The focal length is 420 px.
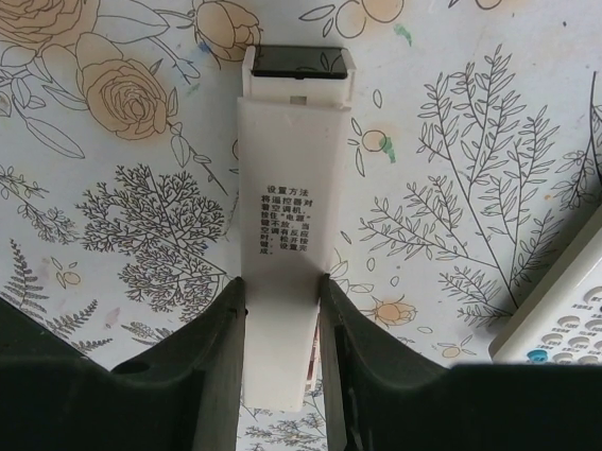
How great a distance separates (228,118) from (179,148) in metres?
0.021

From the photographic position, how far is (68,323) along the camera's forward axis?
196 millimetres

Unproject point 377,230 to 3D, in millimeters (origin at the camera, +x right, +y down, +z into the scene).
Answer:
(30, 2, 166)

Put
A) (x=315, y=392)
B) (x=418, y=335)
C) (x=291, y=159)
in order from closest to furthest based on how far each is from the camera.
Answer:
(x=291, y=159), (x=418, y=335), (x=315, y=392)

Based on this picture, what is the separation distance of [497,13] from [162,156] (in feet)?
0.366

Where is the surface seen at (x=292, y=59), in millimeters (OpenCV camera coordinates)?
(-2, -45, 113)

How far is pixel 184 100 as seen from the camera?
131mm

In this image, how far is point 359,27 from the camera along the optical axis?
0.120 m

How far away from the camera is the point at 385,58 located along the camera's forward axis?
0.126 meters

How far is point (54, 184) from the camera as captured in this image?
0.149 metres

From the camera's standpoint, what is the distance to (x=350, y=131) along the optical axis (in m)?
0.140

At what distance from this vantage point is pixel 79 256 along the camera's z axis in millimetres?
170

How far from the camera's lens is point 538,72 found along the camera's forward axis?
130mm

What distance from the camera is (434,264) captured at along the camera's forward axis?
0.585 ft

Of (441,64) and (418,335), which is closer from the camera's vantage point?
(441,64)

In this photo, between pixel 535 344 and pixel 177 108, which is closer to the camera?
pixel 177 108

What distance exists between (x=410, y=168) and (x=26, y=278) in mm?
167

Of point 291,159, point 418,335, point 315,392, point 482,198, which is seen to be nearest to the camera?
point 291,159

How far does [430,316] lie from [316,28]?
0.457 feet

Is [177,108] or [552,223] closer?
[177,108]

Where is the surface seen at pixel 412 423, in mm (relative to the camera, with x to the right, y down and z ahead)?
(12, 22, 46)

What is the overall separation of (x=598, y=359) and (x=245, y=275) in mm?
161

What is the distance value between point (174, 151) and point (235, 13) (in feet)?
0.161
